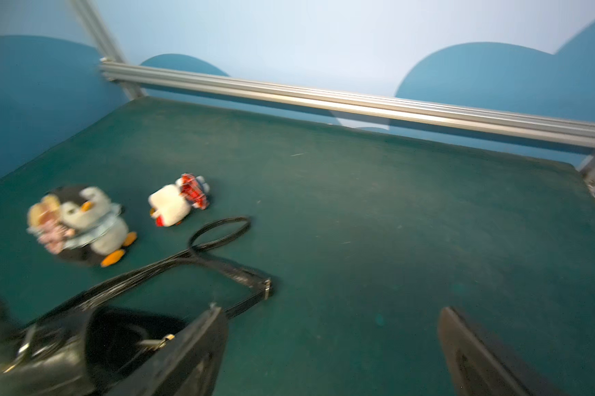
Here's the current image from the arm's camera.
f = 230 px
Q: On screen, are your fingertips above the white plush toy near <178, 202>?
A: No.
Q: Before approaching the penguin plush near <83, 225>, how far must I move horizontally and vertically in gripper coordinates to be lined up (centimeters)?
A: The alignment correction needed for the penguin plush near <83, 225> in the end effector's frame is 33.6 cm left and 8.5 cm down.
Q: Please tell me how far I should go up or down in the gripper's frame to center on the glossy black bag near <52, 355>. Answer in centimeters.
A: For the arm to point straight at the glossy black bag near <52, 355>, its up/down shift in the end effector's frame is 8.1 cm down.
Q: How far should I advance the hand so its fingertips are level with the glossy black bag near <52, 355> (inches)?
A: Looks like 1.5 in.
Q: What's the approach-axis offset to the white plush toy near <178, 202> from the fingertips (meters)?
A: The white plush toy near <178, 202> is 0.282 m ahead.
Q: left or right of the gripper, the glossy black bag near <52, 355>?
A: Pretty sure it's left.
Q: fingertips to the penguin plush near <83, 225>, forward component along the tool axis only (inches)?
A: The penguin plush near <83, 225>: 7.9 in.
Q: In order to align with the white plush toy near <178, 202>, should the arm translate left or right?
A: Easy: left.
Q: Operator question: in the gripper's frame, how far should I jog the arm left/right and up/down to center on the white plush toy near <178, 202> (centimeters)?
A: Aligning the claw with the white plush toy near <178, 202> in the end effector's frame takes 25.6 cm left and 9.4 cm down.
